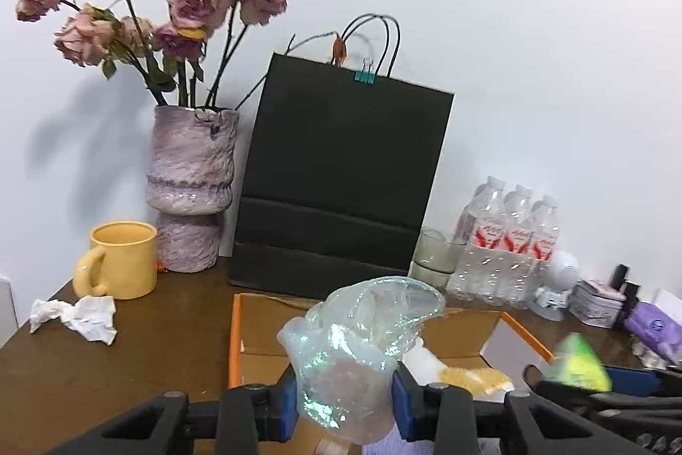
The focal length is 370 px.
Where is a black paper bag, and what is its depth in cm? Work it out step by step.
Pixel: (341, 185)
Opposite edges: (246, 167), (426, 208)
Apparent span = √((426 - 246)² + (208 - 167)²) = 185 px
Real span ≈ 25.1 cm
Depth = focal length × real span / apparent span = 370 × 25.1 / 185 = 50.2 cm
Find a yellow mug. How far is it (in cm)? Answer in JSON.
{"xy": [121, 259], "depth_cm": 39.4}
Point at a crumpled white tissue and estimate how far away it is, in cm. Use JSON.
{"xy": [80, 315], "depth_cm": 34.0}
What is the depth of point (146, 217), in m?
0.580
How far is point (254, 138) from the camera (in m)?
0.452
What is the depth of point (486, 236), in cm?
60.1
